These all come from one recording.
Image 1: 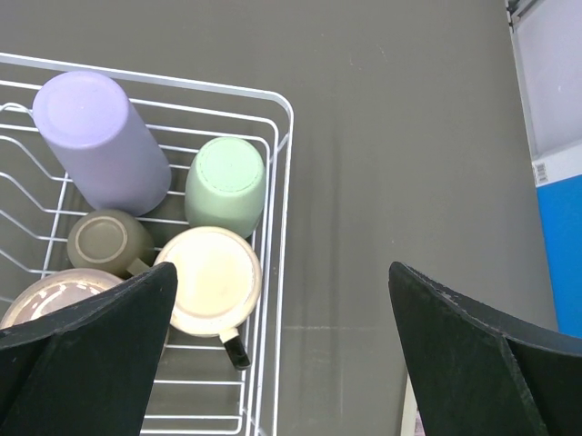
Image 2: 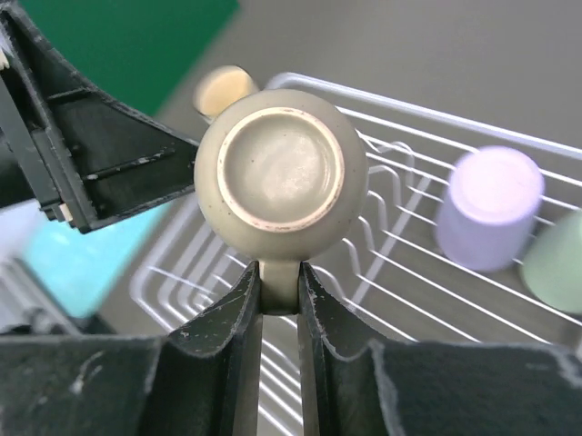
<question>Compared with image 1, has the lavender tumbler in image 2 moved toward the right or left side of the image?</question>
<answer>right</answer>
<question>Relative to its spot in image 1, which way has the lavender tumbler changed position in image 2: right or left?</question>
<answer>right</answer>
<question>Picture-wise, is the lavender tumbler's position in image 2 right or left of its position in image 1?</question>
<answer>right</answer>
